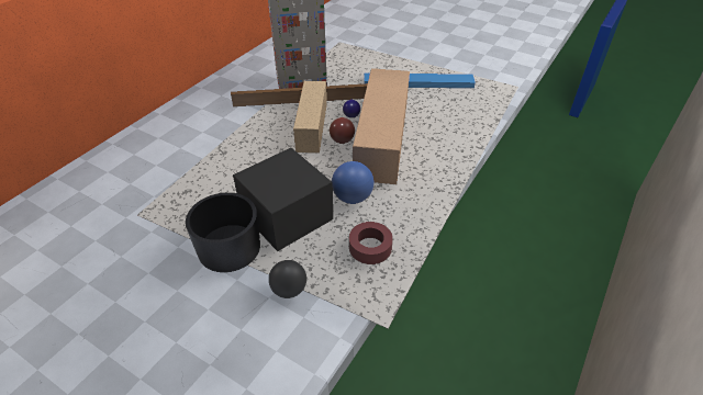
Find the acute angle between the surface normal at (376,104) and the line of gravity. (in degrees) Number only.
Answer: 0
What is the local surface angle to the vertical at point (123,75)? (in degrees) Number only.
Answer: 0
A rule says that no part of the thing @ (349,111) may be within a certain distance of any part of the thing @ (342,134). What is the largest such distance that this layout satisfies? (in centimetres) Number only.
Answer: 3
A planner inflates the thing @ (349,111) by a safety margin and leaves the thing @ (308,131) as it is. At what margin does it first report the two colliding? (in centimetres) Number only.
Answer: 3
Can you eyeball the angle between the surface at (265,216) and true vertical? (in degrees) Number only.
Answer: 1
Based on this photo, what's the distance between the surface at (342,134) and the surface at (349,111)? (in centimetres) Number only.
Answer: 7
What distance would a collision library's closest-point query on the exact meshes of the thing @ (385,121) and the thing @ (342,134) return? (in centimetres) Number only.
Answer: 1
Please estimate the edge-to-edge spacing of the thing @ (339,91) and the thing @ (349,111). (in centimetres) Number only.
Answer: 4
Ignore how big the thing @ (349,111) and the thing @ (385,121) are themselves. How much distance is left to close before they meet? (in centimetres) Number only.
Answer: 1
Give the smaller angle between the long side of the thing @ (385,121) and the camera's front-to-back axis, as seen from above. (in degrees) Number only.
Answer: 8
